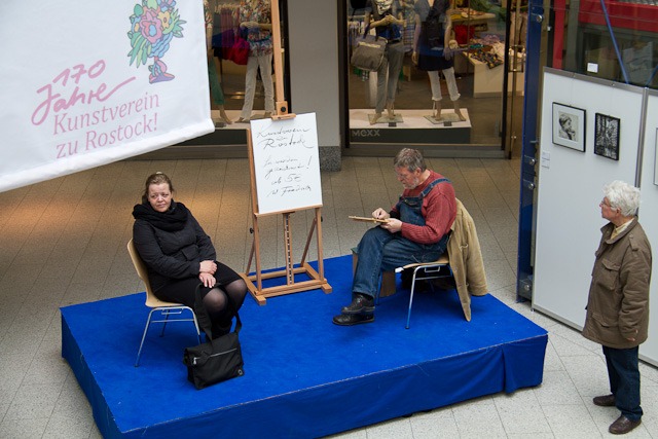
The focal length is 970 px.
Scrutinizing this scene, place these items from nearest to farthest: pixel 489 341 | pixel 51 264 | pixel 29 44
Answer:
pixel 29 44
pixel 489 341
pixel 51 264

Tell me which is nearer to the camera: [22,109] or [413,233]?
[22,109]

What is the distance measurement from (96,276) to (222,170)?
2.86 m

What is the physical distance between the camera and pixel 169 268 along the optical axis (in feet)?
18.5

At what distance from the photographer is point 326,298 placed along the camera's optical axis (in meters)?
6.47

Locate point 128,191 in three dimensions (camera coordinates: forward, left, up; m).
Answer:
(9.59, 1.99, 0.28)

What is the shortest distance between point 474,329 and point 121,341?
216 centimetres

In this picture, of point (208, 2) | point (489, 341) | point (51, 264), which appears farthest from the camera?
point (208, 2)

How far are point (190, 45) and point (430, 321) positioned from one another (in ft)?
7.33

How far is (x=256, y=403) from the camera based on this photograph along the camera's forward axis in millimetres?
5168

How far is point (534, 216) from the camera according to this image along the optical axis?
6.68 m

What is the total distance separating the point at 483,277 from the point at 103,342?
7.83 ft

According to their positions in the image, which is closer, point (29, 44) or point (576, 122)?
point (29, 44)

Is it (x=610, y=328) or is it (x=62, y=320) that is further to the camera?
(x=62, y=320)

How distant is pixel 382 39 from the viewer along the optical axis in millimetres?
10219

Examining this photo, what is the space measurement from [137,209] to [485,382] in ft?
7.57

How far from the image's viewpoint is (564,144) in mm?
6258

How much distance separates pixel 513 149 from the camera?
1052 cm

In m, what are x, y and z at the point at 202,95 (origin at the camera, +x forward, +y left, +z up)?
(5.52, 0.72, 0.71)

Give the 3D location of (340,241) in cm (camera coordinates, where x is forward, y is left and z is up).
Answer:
(806, -10, -18)

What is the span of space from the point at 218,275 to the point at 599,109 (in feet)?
8.38

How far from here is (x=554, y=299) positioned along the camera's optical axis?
6.63 m

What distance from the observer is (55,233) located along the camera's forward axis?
335 inches
